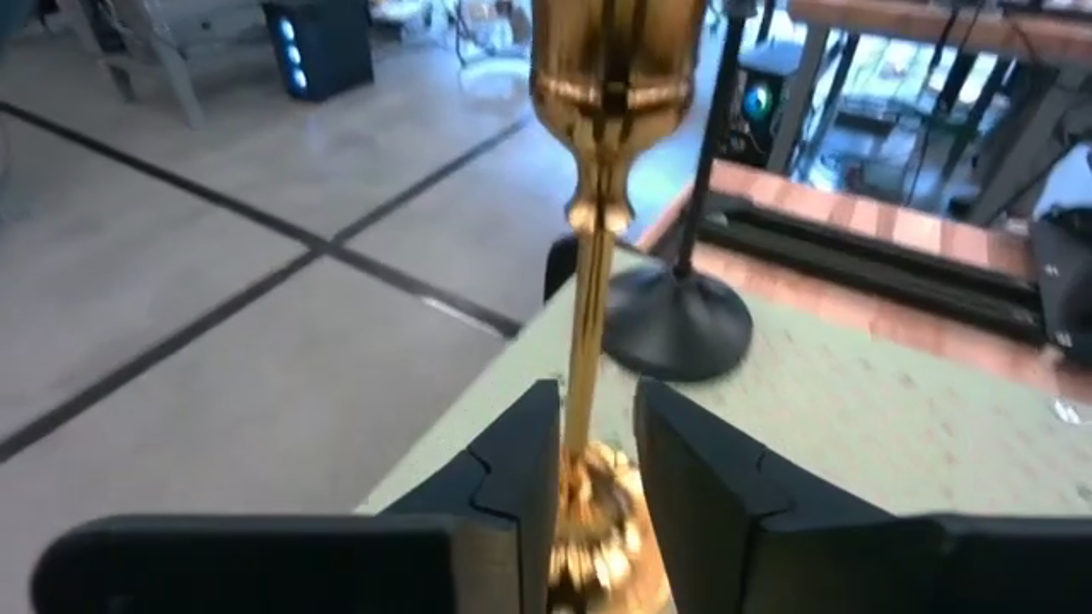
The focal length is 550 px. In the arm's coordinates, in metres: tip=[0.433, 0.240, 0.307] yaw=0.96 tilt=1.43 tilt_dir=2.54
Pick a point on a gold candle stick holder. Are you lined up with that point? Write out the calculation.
Gold candle stick holder: pixel (611, 45)
Going straight down, the gripper lands at: (600, 409)
Error right in the image: about 0.003 m
Error up in the image: about 0.003 m
Image right, in the arm's axes = (cos(yaw), sin(yaw)) = (cos(0.96), sin(0.96)) = (0.574, 0.819)
Image up, in the arm's axes = (-sin(yaw), cos(yaw)) = (-0.819, 0.574)
Move = error right * image right + error up * image up = 0.003 * (0.574, 0.819) + 0.003 * (-0.819, 0.574) = (-0.001, 0.004) m
Target = tip + move = (0.433, 0.240) + (-0.001, 0.004) = (0.432, 0.244) m
Distance to move = sqrt((-0.001)^2 + 0.004^2) = 0.004 m
Lined up (within 0.02 m)? 0.004 < 0.02, so yes
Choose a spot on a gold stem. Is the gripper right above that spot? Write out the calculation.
Gold stem: pixel (598, 239)
Going straight down, the gripper lands at: (600, 409)
Error right in the image: about 0.001 m
Error up in the image: about 0.011 m
Image right, in the arm's axes = (cos(yaw), sin(yaw)) = (cos(0.96), sin(0.96)) = (0.574, 0.819)
Image up, in the arm's axes = (-sin(yaw), cos(yaw)) = (-0.819, 0.574)
Move = error right * image right + error up * image up = 0.001 * (0.574, 0.819) + 0.011 * (-0.819, 0.574) = (-0.008, 0.007) m
Target = tip + move = (0.433, 0.240) + (-0.008, 0.007) = (0.425, 0.247) m
Distance to move = sqrt((-0.008)^2 + 0.007^2) = 0.011 m
Lined up (within 0.02 m)? 0.011 < 0.02, so yes
